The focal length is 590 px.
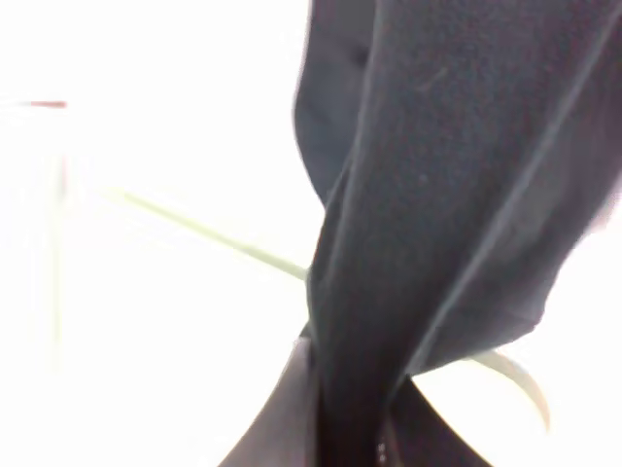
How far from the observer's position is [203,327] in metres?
0.483

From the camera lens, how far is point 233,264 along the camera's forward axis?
1.481 ft

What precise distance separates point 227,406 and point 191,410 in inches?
1.81

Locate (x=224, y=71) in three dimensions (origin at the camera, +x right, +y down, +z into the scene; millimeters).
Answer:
(-61, -113, 424)

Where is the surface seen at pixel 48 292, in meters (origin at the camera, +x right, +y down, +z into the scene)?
(-0.237, 0.056, 0.539)

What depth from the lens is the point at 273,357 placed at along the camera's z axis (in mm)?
439

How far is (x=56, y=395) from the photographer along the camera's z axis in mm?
583

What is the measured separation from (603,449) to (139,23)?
42.6 cm

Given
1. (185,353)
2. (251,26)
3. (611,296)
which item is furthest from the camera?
(185,353)

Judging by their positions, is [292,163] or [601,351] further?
[292,163]

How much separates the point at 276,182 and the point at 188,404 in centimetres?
22.2

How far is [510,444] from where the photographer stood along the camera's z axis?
1.111 feet

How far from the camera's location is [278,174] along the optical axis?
16.13 inches

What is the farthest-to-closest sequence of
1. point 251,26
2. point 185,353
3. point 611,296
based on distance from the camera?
point 185,353
point 251,26
point 611,296

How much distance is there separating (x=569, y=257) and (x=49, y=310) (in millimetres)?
447

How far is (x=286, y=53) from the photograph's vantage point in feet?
1.267

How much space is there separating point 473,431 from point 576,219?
14.0 cm

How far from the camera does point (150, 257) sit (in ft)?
1.675

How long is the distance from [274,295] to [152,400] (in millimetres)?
192

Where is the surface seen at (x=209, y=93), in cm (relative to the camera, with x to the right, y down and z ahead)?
(-7.4, -10.0, 43.7)

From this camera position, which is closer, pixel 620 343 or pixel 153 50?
pixel 620 343

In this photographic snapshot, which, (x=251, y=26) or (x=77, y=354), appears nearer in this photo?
(x=251, y=26)

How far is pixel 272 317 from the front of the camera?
1.425ft
